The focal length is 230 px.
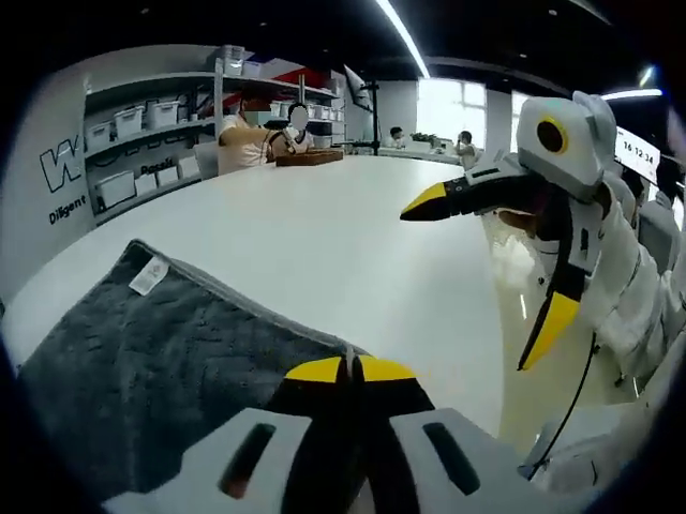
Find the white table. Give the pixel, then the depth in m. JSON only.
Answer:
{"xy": [354, 246], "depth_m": 0.275}

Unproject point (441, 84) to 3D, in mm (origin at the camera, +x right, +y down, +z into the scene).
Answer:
(2334, -4313, 4104)

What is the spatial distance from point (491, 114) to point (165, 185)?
6.513m

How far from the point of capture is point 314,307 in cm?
18.2

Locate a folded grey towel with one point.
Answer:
(161,344)

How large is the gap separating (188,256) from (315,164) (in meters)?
0.910

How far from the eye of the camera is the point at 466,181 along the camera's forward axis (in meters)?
0.172

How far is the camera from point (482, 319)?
0.528 feet

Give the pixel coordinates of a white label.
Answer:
[149, 278]

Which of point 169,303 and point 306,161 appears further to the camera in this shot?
point 306,161

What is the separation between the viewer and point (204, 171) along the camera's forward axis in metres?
1.239

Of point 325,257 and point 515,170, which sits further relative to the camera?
point 325,257

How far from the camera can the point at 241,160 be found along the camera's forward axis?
117.2 cm

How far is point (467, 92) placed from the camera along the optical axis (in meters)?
3.933

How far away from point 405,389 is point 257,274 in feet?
0.629

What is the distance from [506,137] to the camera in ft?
13.266

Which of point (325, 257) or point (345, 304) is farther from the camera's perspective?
point (325, 257)

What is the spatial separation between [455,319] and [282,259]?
7.40 inches

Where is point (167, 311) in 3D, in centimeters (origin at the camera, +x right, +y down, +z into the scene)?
(-15.5, 4.7, 14.6)

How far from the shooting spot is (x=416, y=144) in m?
3.058
